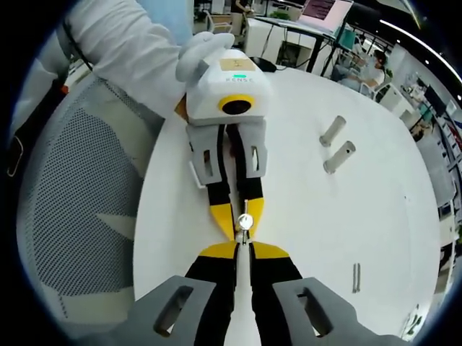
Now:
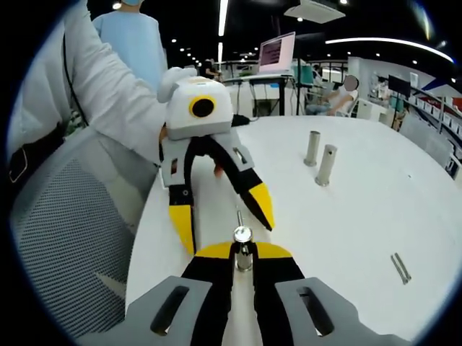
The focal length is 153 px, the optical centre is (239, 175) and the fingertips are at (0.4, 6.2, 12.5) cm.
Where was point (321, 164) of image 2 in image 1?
[335, 154]
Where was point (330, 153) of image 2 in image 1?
[347, 151]
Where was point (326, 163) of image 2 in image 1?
[340, 156]
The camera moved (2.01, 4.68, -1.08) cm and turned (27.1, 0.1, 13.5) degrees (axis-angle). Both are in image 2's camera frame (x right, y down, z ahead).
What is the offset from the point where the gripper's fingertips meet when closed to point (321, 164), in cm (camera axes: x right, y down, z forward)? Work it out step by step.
Same point in image 1: (335, 154)
Lens distortion: too large to triangulate
Depth: about 21.2 cm
Right of the camera: about 12.8 cm
Down from the camera: about -1.6 cm
Offset = (right, down, depth) - fingertips = (12.8, -1.6, 21.2) - (0.4, 6.2, 12.5) = (12.4, -7.8, 8.7) cm
Between the fingers? no
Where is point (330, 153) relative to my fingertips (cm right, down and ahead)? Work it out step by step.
Same point in image 1: (347, 151)
Lens distortion: too large to triangulate
Depth: about 19.2 cm
Right of the camera: about 13.2 cm
Down from the camera: about -3.2 cm
Offset = (right, down, depth) - fingertips = (13.2, -3.2, 19.2) - (0.4, 6.2, 12.5) = (12.8, -9.4, 6.7) cm
Between the fingers? no
